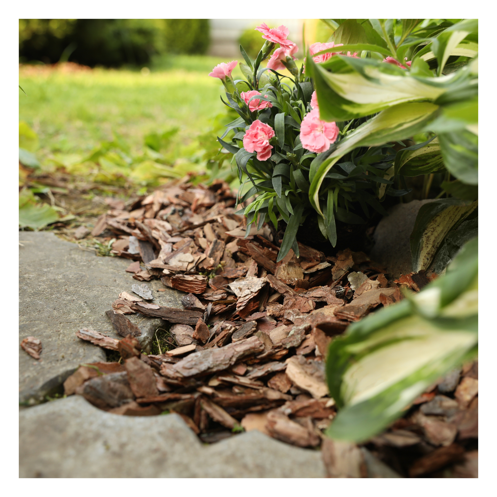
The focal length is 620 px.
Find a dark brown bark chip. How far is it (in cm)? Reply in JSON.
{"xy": [123, 324], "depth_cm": 54.3}
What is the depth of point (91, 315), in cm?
55.5
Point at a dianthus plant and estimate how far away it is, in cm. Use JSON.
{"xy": [296, 144], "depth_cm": 56.5}
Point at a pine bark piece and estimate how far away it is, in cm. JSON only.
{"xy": [215, 358], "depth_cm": 49.3}
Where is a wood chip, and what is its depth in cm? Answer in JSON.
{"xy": [97, 338], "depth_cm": 51.6}
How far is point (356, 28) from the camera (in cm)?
59.6
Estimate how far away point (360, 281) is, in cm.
57.9
